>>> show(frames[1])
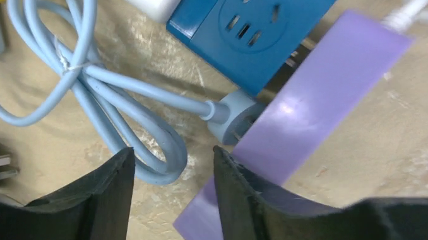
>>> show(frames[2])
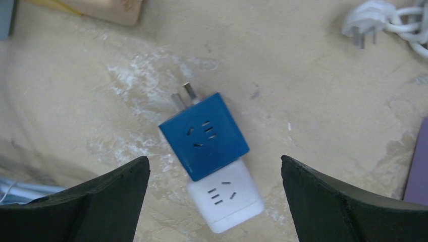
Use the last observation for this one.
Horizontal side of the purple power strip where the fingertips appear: left
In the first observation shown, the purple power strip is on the right.
